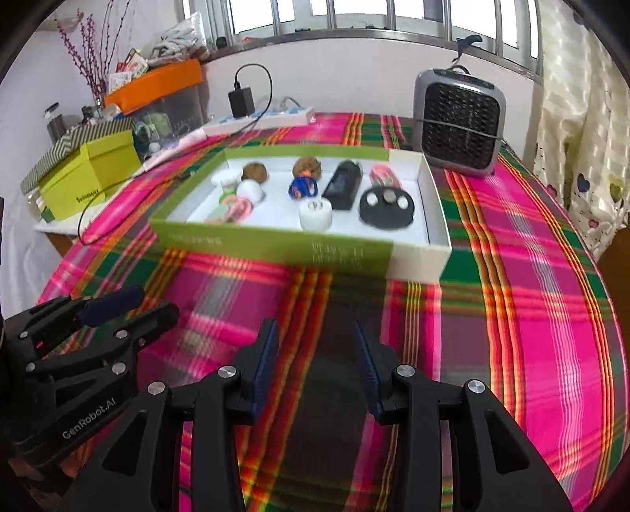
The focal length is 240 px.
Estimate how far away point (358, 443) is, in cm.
9.5
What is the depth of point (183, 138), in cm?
39.2
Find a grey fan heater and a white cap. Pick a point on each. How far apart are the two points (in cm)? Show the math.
Grey fan heater: at (458, 109), depth ≈ 19.4 cm
White cap: at (315, 212), depth ≈ 18.5 cm
Difference in the image plane ≈ 20.8 cm
Depth difference = 19.4 − 18.5 = 0.9 cm
Distance = √(difference in the image plane² + depth difference²) = √(20.8² + 0.9²) = 20.8 cm
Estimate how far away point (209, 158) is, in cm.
34.9
